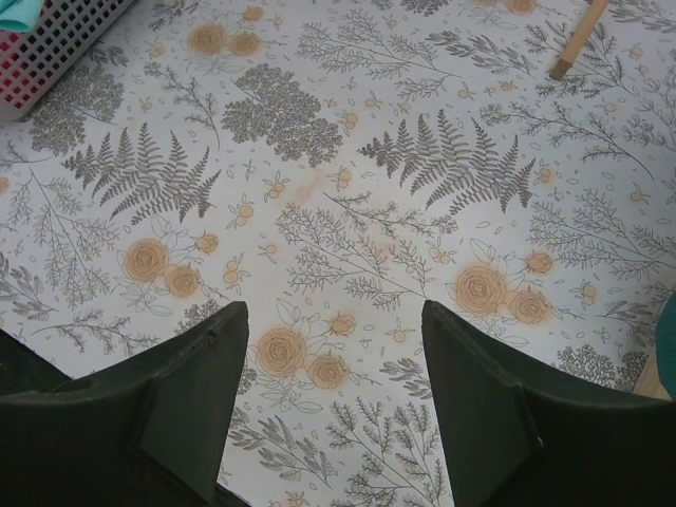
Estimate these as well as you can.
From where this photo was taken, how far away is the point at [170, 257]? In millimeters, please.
366 mm
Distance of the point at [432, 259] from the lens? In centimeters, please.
35.2 cm
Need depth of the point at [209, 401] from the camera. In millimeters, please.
106 mm
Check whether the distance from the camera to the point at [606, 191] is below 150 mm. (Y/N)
N
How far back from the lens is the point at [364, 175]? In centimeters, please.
37.6 cm
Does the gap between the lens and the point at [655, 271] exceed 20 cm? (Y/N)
Y
